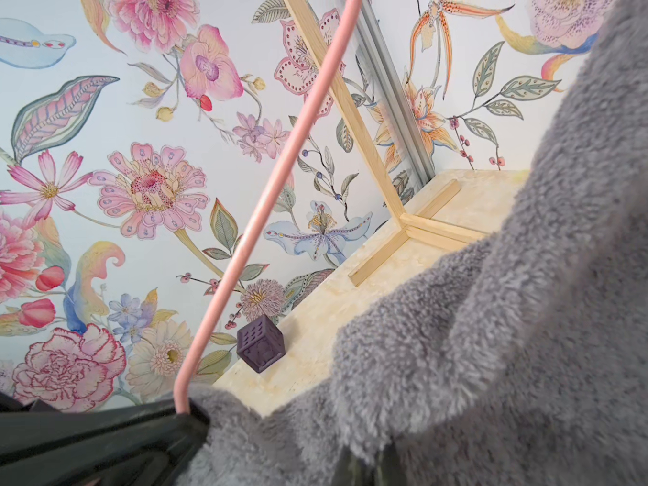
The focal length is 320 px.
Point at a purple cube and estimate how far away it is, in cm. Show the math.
Position in the image: (260, 339)
Edge pixels: (246, 325), (273, 362)
Size in the image = sqrt((273 - 246)^2 + (362 - 325)^2) = 46 px
Real size ≈ 7.5 cm
Distance = focal length * real size / size in the image = 320 * 7.5 / 46 = 52.2 cm
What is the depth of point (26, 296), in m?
0.464
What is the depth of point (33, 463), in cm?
10.4
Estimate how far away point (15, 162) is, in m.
0.424
